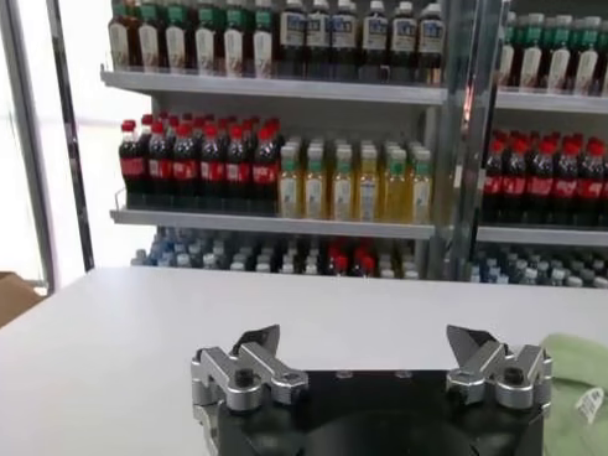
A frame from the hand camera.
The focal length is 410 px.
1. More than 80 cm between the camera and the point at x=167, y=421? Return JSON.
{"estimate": false}
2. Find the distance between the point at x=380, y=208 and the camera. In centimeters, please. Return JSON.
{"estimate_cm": 113.0}
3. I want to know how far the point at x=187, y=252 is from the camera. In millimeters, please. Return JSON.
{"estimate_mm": 1305}
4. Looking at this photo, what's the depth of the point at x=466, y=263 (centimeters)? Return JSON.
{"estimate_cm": 99.7}
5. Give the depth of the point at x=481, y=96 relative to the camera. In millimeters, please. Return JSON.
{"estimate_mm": 914}
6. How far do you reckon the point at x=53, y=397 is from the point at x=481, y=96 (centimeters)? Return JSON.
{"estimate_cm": 94.4}
